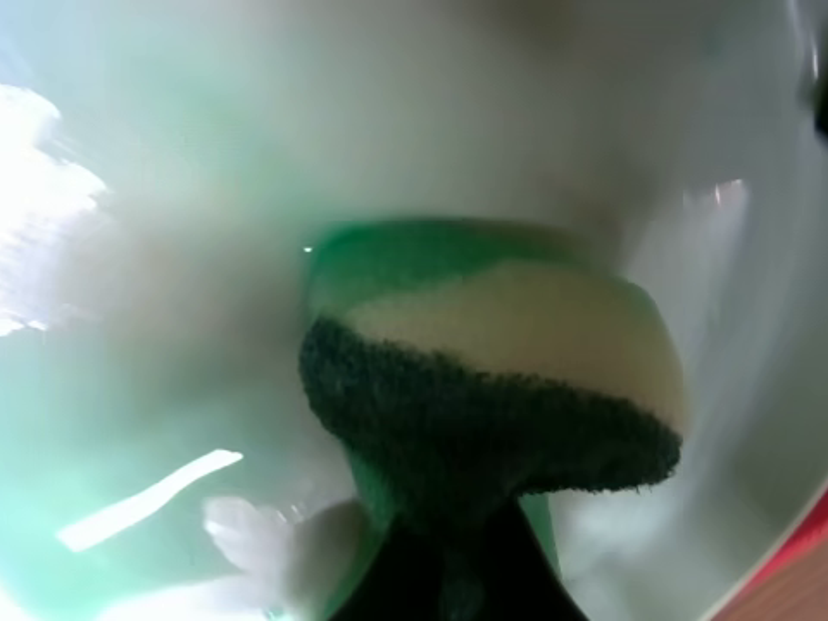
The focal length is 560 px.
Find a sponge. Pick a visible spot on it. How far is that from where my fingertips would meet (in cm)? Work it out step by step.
Where the fingertips would meet: pixel (458, 509), depth ≈ 9.5 cm
Sponge: pixel (490, 368), depth ≈ 7.5 cm
Forward = object depth − fingertip depth = 7.5 − 9.5 = -2.0 cm
Right of the fingertips ≈ 0.5 cm
Down from the fingertips ≈ -2.6 cm
Straight-line distance = √(forward² + right² + down²) = √((-2.0)² + 0.5² + (-2.6)²) = 3.3 cm
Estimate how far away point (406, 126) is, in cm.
7.4
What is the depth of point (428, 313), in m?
0.075
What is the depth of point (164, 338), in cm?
7.6
